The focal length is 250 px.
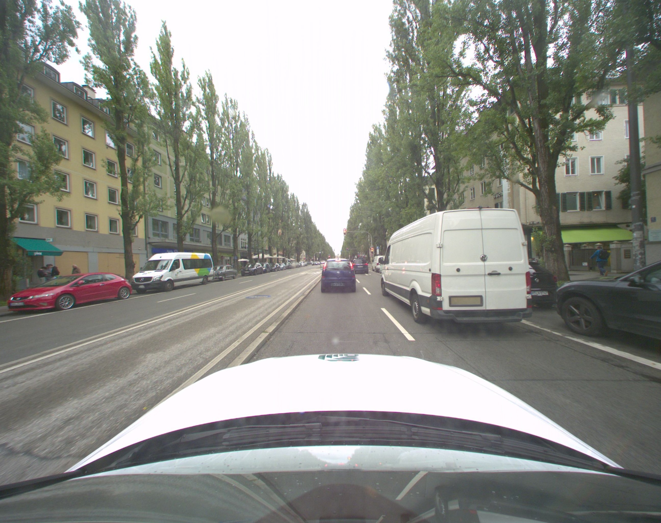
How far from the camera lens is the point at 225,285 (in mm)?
18204

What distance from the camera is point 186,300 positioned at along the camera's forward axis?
10.6 metres

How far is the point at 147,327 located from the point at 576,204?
30.9 meters

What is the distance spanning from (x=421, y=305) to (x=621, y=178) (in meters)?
26.7

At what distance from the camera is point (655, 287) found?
3.67 metres

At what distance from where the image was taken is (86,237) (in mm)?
21903

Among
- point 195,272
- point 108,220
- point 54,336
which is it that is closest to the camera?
point 54,336

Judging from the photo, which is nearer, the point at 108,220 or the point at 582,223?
the point at 582,223

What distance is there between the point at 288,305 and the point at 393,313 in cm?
323

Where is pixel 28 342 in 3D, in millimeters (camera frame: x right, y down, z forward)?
(-6482, 1718, 5236)

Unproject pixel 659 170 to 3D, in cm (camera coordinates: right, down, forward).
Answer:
(1626, -439, 1239)

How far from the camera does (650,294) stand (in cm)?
373

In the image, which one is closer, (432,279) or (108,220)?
(432,279)

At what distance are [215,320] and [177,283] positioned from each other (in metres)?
13.1

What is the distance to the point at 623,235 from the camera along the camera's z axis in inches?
755

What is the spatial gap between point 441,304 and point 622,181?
26688mm

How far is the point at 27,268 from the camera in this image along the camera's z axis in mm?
13205

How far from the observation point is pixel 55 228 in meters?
19.6

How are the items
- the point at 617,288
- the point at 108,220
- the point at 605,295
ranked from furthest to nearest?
the point at 108,220 > the point at 605,295 > the point at 617,288

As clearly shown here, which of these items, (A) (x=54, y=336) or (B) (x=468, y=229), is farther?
(A) (x=54, y=336)

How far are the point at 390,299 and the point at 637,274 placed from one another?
6.17 meters

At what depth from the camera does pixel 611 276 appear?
4.53 m

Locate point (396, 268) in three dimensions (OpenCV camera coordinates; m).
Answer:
(1.94, 0.26, 7.80)
